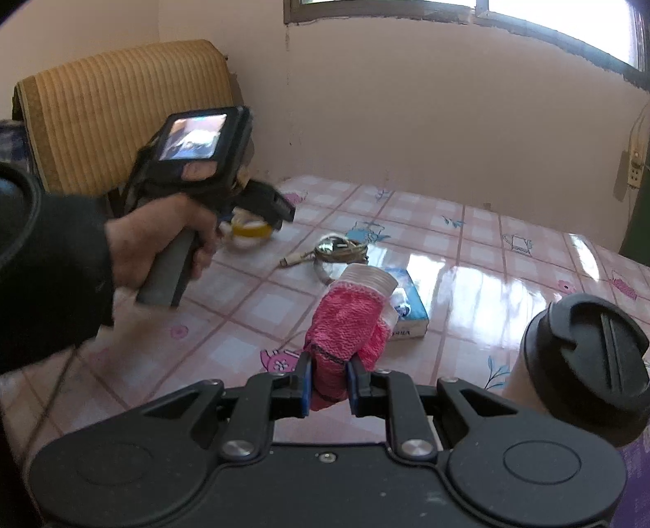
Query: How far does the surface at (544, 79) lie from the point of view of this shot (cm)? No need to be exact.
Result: 69
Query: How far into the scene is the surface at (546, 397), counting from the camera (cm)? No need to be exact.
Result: 9
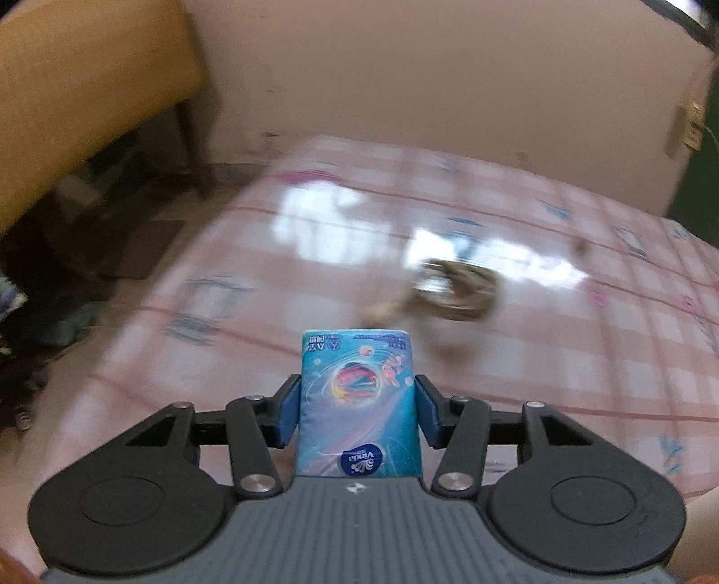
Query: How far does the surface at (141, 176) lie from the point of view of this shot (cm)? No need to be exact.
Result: 110
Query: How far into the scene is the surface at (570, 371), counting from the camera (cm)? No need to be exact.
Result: 20
